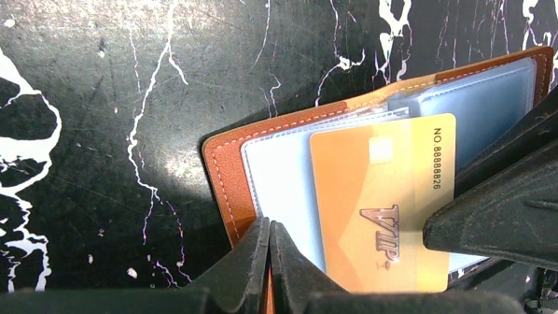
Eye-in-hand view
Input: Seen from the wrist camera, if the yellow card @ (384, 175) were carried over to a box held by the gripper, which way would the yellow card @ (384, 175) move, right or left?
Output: left
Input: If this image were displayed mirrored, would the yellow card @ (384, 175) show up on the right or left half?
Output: left
